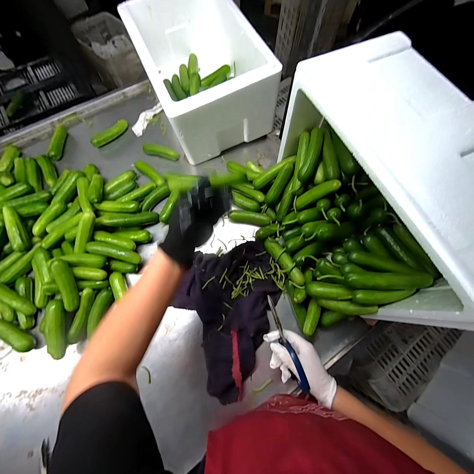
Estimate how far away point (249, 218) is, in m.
0.55
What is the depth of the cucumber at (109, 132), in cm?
66.4
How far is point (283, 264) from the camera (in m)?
0.47
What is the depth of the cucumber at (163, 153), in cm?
63.7
